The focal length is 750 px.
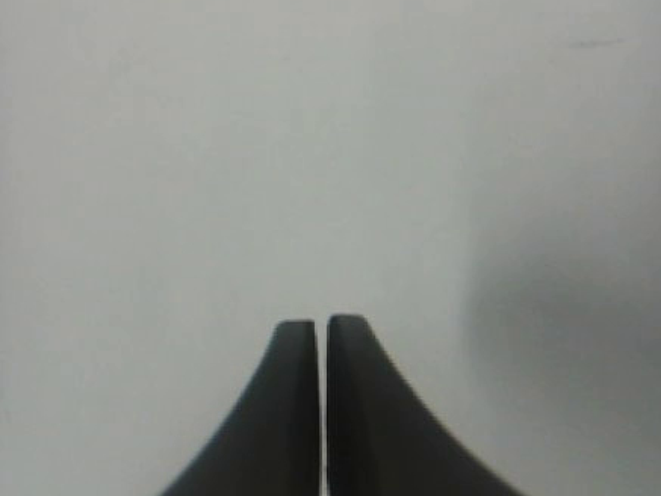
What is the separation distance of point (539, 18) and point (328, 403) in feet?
0.396

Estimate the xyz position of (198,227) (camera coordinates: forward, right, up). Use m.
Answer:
(0.208, -0.036, 0.006)

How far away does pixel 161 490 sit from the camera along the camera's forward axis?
0.208 meters

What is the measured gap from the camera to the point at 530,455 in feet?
0.587

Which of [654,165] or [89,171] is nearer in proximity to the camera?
[654,165]

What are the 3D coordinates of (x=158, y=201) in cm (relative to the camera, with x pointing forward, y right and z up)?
(21.3, -4.9, 1.3)

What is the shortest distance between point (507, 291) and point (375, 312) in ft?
0.106

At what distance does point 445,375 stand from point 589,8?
0.094 m

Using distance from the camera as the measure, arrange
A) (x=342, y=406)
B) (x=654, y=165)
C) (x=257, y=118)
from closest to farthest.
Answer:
(x=342, y=406)
(x=654, y=165)
(x=257, y=118)

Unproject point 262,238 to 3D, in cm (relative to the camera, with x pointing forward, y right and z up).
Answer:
(20.2, -1.8, 0.3)

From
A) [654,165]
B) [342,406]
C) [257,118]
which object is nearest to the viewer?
[342,406]

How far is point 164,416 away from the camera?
209 mm

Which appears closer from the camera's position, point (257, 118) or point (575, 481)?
point (575, 481)

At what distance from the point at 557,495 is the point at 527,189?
0.069 meters

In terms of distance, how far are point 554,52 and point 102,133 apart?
12.9cm

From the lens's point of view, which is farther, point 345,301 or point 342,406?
point 345,301

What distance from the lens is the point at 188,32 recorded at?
21.3 centimetres

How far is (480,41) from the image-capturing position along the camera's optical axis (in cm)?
18.7

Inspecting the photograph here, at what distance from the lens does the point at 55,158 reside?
226mm

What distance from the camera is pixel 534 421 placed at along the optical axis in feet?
0.587

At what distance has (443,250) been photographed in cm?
18.7

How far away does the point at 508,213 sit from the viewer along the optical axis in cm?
18.3

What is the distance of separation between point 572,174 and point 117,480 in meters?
0.144
